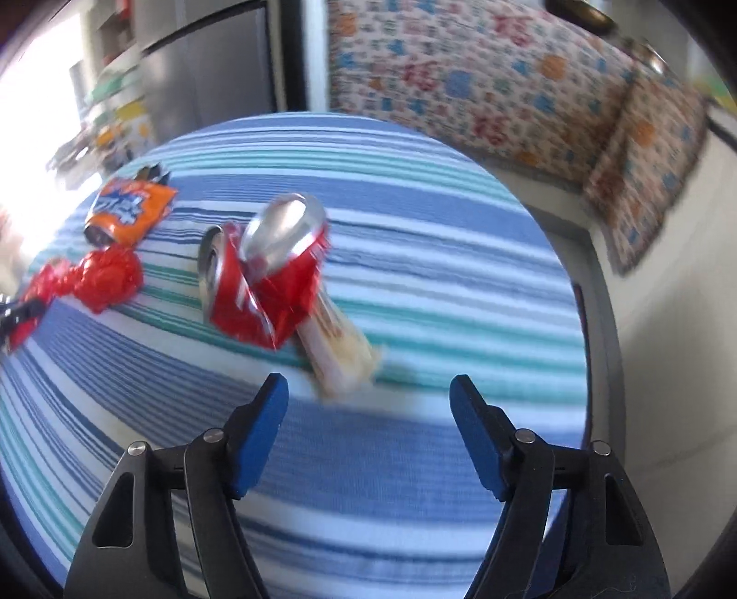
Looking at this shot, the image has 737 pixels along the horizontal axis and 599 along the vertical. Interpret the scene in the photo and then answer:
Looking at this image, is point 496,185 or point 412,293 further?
point 496,185

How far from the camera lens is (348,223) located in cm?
21.6

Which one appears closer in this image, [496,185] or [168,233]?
[168,233]

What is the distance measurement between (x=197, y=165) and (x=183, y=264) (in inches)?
7.86

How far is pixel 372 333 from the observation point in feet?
0.530

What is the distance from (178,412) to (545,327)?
24.0cm

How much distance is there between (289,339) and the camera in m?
0.157

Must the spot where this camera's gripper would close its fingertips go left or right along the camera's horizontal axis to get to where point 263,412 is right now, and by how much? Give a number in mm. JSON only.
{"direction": "left", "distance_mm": 35}

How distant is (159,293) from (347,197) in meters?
0.175

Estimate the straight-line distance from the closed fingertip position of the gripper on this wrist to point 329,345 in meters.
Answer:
0.025

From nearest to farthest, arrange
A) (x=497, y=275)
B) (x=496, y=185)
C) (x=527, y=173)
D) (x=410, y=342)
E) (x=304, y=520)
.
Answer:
1. (x=304, y=520)
2. (x=410, y=342)
3. (x=497, y=275)
4. (x=496, y=185)
5. (x=527, y=173)

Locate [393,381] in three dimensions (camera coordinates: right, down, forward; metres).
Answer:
(0.016, 0.040, 0.146)

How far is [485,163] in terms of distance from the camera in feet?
2.549

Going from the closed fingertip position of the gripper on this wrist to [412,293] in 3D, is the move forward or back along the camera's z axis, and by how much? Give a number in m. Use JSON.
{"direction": "forward", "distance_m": 0.050}

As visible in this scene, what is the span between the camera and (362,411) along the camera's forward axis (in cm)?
13.6

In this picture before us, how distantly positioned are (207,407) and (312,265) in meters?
0.097

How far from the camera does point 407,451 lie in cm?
12.5

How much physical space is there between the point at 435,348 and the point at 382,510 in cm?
9.3

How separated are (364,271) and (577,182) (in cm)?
94.1

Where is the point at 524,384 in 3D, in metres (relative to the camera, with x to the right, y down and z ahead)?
(0.096, 0.047, 0.146)

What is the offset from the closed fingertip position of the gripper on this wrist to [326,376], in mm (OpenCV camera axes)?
(-19, -3, 2)

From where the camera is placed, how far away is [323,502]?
0.110m

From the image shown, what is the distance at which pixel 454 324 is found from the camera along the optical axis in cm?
16.6

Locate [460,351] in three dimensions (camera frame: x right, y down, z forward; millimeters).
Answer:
(56, 26, 157)

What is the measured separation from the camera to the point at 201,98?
78.2cm

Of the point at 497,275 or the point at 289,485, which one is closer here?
the point at 289,485

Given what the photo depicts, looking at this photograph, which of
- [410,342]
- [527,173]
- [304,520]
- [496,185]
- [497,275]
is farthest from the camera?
[527,173]
